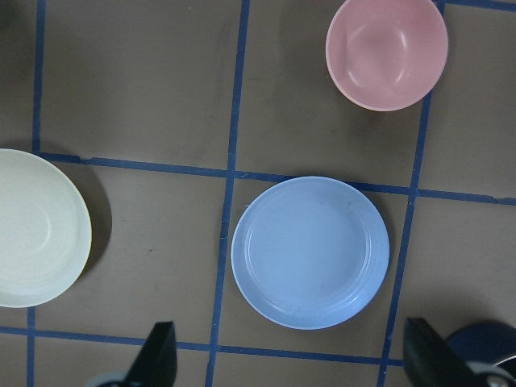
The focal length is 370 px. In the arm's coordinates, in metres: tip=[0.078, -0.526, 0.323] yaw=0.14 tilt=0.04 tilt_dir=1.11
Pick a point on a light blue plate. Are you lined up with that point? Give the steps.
Light blue plate: pixel (310, 245)
Going straight down, the gripper lands at: (264, 219)
Offset right in the picture ≈ 0.061 m
Offset up in the picture ≈ -0.037 m
Picture right, in the arm's axes = (cos(yaw), sin(yaw)) = (cos(0.14), sin(0.14)) = (0.990, 0.140)
Picture up, in the arm's axes = (-sin(yaw), cos(yaw)) = (-0.140, 0.990)
Move = offset right * picture right + offset up * picture up = 0.061 * (0.990, 0.140) + (-0.037) * (-0.140, 0.990) = (0.066, -0.028) m
Target = tip + move = (0.078, -0.526) + (0.066, -0.028) = (0.144, -0.554) m
Distance to move = sqrt(0.066^2 + (-0.028)^2) = 0.072 m
Lined up (within 0.02 m)? 0.072 >= 0.02, so no
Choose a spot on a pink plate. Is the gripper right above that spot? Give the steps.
Pink plate: pixel (385, 44)
Going straight down, the gripper lands at: (264, 219)
Offset right in the picture ≈ 0.153 m
Offset up in the picture ≈ 0.212 m
Picture right, in the arm's axes = (cos(yaw), sin(yaw)) = (cos(0.14), sin(0.14)) = (0.990, 0.140)
Picture up, in the arm's axes = (-sin(yaw), cos(yaw)) = (-0.140, 0.990)
Move = offset right * picture right + offset up * picture up = 0.153 * (0.990, 0.140) + 0.212 * (-0.140, 0.990) = (0.122, 0.231) m
Target = tip + move = (0.078, -0.526) + (0.122, 0.231) = (0.200, -0.295) m
Distance to move = sqrt(0.122^2 + 0.231^2) = 0.261 m
Lined up (within 0.02 m)? 0.261 >= 0.02, so no
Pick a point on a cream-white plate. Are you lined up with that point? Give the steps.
Cream-white plate: pixel (45, 225)
Going straight down, the gripper lands at: (264, 219)
Offset right in the picture ≈ -0.278 m
Offset up in the picture ≈ 0.001 m
Picture right, in the arm's axes = (cos(yaw), sin(yaw)) = (cos(0.14), sin(0.14)) = (0.990, 0.140)
Picture up, in the arm's axes = (-sin(yaw), cos(yaw)) = (-0.140, 0.990)
Move = offset right * picture right + offset up * picture up = -0.278 * (0.990, 0.140) + 0.001 * (-0.140, 0.990) = (-0.275, -0.038) m
Target = tip + move = (0.078, -0.526) + (-0.275, -0.038) = (-0.197, -0.564) m
Distance to move = sqrt((-0.275)^2 + (-0.038)^2) = 0.278 m
Lined up (within 0.02 m)? 0.278 >= 0.02, so no
